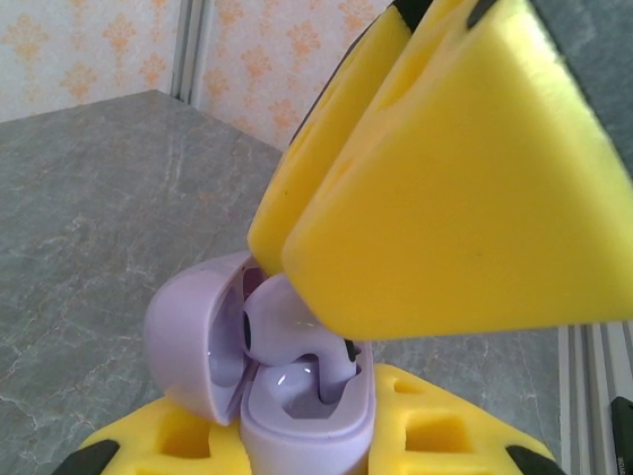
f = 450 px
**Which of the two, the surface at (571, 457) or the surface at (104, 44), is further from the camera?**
surface at (104, 44)

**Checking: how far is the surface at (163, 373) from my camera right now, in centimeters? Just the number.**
6.3

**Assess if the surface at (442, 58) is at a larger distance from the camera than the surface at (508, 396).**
No

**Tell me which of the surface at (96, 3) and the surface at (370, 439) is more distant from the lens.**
surface at (96, 3)

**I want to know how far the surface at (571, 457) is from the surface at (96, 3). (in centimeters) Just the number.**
74.3

